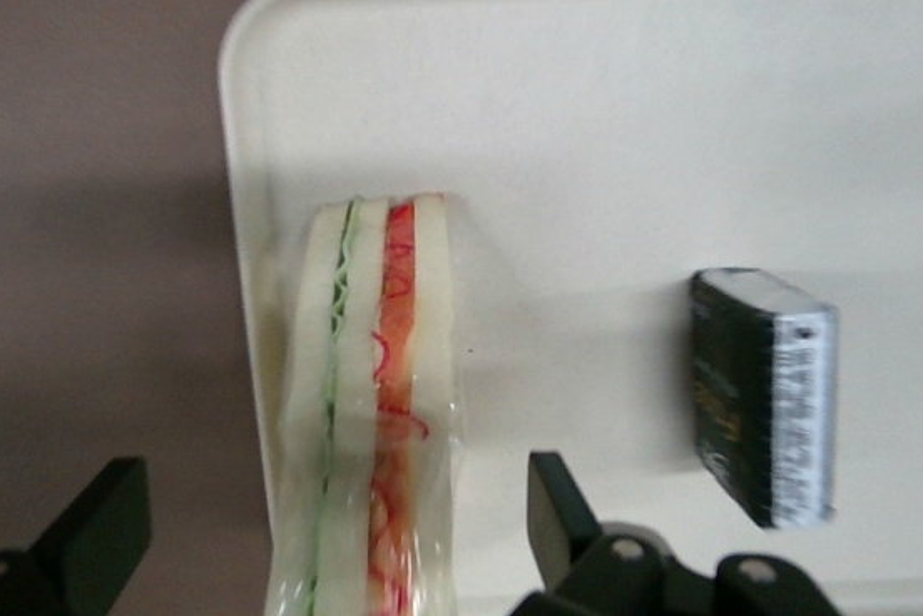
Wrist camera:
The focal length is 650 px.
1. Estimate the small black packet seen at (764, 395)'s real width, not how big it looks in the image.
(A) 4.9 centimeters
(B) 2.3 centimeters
(A) 4.9 centimeters
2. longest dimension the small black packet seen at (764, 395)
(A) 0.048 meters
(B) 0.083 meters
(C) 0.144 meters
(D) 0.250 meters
(B) 0.083 meters
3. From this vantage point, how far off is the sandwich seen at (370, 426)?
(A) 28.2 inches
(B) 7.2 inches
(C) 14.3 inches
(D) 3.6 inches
(B) 7.2 inches
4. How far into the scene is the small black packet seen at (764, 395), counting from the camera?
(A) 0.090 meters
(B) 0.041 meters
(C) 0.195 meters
(C) 0.195 meters
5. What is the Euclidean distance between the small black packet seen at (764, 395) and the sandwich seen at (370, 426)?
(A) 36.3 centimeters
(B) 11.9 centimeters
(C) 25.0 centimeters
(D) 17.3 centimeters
(B) 11.9 centimeters
